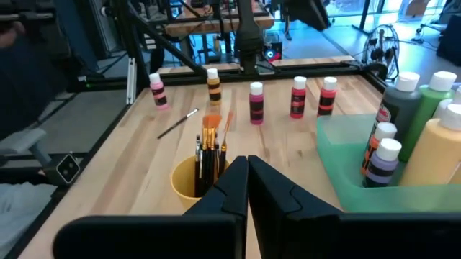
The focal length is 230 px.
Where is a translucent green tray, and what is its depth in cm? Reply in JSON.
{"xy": [343, 129], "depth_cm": 46.5}
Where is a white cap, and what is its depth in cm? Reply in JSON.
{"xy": [442, 80], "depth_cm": 34.8}
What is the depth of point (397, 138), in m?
0.397
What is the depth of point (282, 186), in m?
0.074
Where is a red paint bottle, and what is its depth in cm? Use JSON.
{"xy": [298, 90], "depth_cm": 53.6}
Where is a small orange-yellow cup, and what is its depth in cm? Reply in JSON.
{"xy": [181, 179], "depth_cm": 32.3}
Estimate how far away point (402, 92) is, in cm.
36.3
